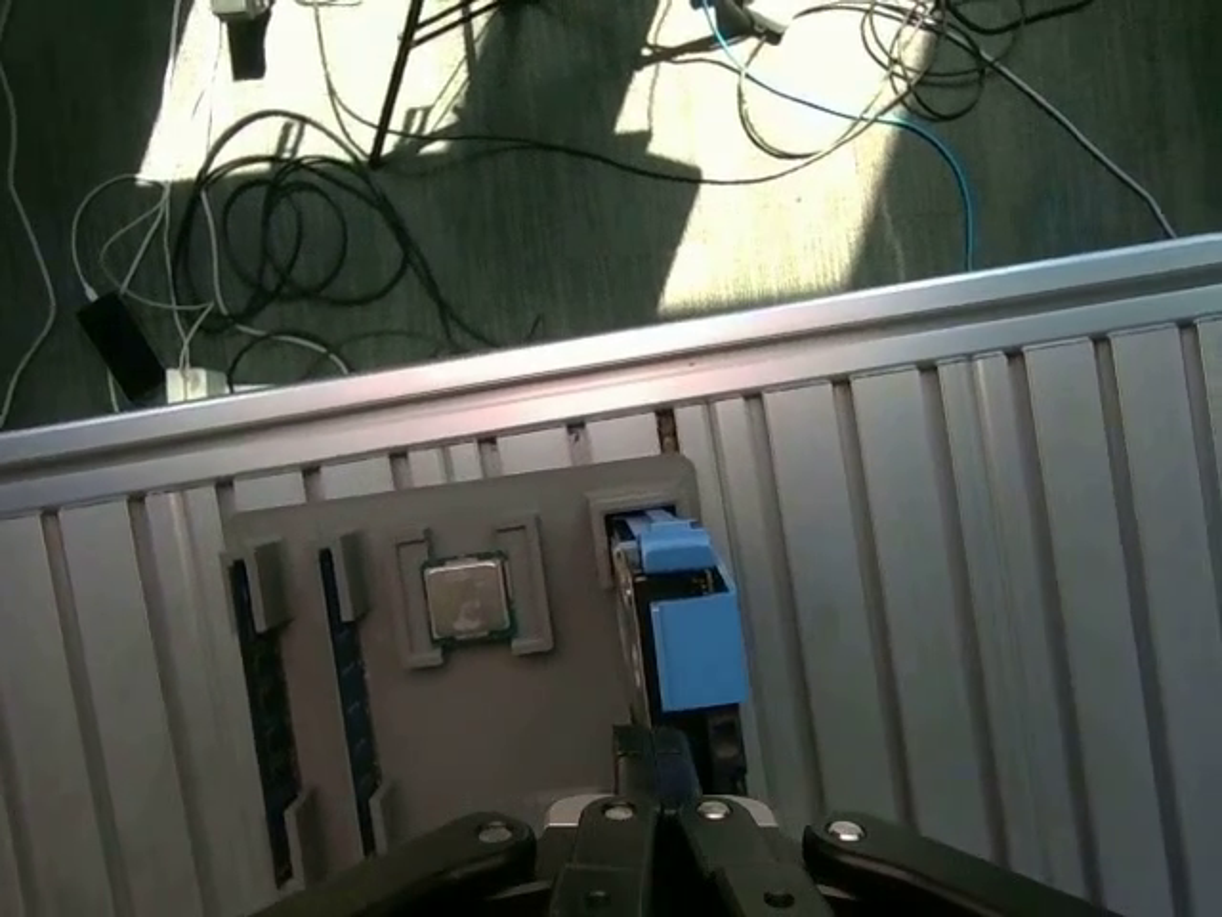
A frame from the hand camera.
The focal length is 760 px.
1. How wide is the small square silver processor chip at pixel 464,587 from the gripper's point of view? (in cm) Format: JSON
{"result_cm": 3.3}
